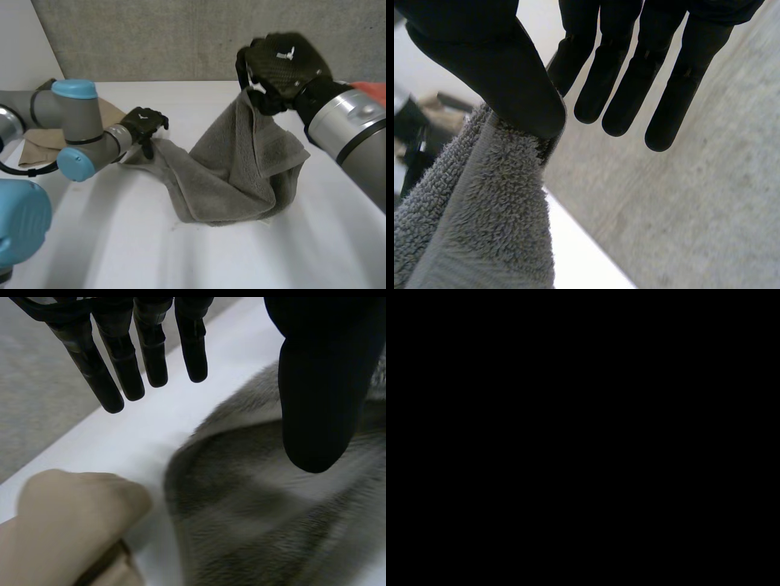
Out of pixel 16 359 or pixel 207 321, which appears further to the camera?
pixel 207 321

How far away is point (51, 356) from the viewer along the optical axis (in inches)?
17.85

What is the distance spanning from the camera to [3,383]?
414 mm

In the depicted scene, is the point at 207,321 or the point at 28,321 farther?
the point at 207,321

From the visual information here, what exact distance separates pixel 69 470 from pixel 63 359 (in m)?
0.233

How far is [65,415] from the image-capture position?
485 mm

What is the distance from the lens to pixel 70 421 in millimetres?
493

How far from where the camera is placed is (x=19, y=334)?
416 millimetres

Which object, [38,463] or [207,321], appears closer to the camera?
[38,463]

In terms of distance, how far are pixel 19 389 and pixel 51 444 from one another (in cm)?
11.5

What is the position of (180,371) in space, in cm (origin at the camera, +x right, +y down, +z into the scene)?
(-2.8, -15.6, 51.3)

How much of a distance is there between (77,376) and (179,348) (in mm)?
262

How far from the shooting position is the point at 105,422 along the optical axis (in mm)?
466

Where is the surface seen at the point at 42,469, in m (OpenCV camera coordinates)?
(-0.271, 0.048, 0.420)

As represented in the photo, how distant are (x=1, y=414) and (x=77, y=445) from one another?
0.140m

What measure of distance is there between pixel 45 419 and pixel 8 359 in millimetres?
117

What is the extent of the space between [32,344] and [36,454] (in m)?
0.206

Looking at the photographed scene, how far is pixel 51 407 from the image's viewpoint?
46.7 cm

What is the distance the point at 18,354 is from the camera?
0.420 m

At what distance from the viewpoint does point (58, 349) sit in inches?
18.00

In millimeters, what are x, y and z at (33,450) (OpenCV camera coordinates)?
(-313, 13, 459)
